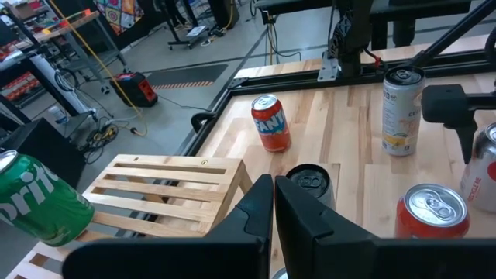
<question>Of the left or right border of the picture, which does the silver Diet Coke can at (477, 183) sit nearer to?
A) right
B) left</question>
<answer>A</answer>
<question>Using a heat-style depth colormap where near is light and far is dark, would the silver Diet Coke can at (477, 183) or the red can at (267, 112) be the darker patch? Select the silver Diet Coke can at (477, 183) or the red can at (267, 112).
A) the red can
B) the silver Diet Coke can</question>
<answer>A</answer>
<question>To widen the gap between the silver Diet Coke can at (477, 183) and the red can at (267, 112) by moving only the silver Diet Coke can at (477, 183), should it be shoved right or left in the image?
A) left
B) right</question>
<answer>B</answer>
